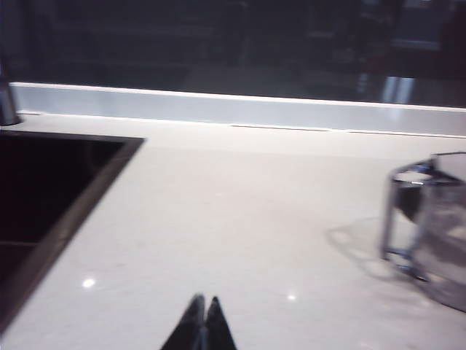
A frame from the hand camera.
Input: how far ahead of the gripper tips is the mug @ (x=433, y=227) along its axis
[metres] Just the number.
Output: 0.13
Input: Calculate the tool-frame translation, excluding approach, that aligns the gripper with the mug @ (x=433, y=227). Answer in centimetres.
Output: 15 right; 7 down
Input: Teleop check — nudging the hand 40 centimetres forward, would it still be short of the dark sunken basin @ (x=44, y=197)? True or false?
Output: False.
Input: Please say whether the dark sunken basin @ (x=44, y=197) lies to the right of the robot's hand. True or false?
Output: False.
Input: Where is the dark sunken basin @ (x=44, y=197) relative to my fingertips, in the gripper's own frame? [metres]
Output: 0.21 left; 0.12 down; 0.25 forward
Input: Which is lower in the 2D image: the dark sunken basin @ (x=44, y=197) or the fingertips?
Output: The fingertips.
